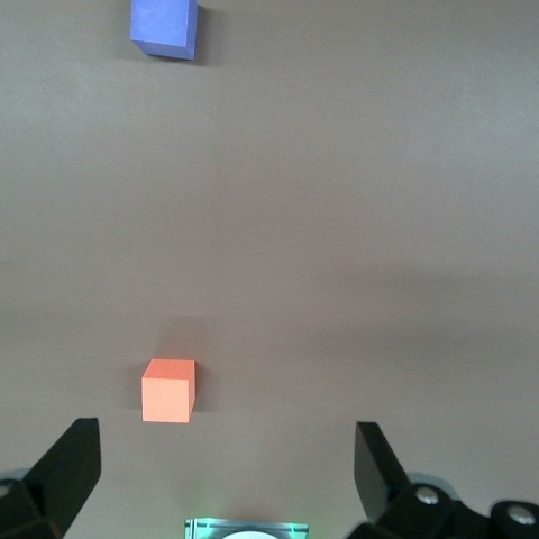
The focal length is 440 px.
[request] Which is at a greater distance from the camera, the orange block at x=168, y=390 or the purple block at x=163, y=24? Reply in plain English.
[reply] It's the orange block.
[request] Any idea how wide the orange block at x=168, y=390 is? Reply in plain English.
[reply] About 6.8 centimetres, judging by the image.
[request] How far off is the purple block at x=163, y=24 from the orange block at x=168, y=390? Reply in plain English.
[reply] Best guess: 43.1 centimetres.
